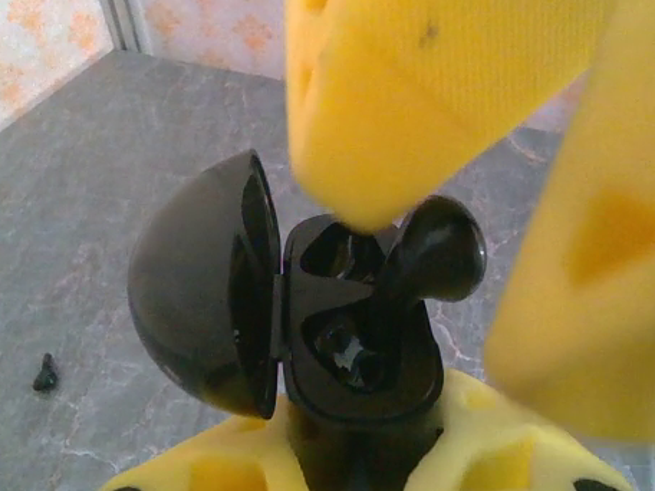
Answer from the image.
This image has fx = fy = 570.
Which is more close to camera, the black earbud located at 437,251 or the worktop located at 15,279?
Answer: It's the black earbud.
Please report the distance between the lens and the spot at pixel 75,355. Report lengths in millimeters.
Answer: Roughly 451 mm.
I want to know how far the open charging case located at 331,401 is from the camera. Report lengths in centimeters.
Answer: 7.7 cm, roughly.
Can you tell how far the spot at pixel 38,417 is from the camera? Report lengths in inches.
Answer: The depth is 16.4 in.
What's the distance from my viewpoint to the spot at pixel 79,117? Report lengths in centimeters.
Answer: About 68.0 cm.
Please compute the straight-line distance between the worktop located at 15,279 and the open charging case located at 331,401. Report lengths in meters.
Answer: Straight line: 0.509 m.
